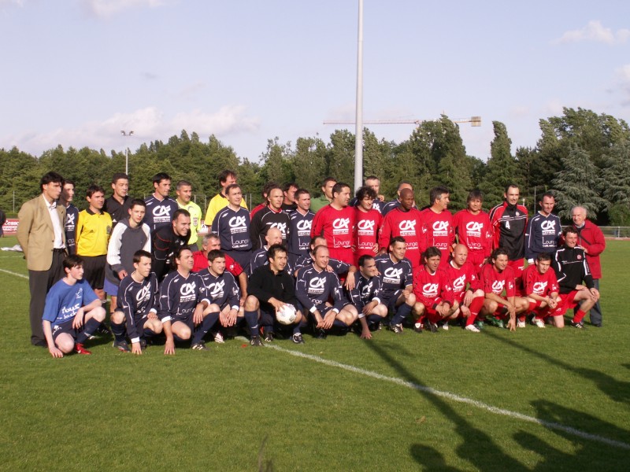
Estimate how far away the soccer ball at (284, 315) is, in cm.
770.3
